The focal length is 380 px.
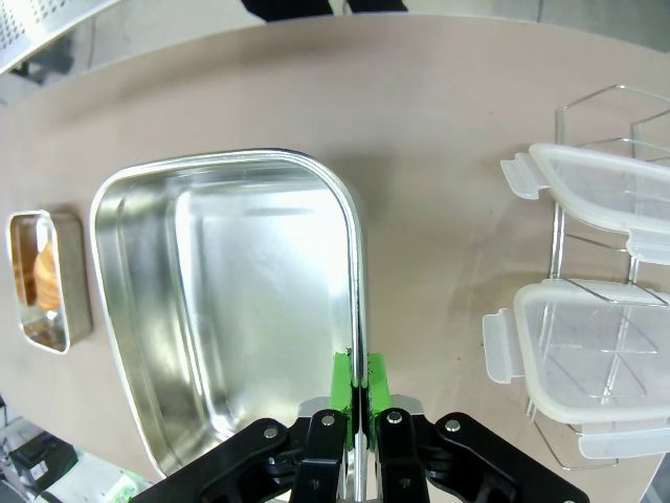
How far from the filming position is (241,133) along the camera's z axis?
0.345 metres

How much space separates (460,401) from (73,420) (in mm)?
601

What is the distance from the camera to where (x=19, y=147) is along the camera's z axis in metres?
0.420

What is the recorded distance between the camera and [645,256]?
0.458 feet

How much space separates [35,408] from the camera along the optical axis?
1.720ft

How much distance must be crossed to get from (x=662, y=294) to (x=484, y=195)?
22.4 cm

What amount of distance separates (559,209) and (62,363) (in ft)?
2.237

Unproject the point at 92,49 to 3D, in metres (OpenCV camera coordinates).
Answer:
(-1.178, -1.029, 1.360)

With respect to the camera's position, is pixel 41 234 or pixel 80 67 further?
pixel 80 67

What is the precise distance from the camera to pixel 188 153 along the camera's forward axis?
0.360 metres

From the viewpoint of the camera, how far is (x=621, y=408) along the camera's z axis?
0.550 feet

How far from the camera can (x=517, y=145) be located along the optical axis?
29.4 centimetres

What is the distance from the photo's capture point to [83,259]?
1.345 feet

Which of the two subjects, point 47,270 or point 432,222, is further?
point 47,270

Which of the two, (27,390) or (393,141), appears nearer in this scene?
(393,141)

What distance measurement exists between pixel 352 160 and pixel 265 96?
0.348 feet

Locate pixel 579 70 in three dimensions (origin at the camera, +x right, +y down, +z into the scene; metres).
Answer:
(0.226, -0.177, 0.266)
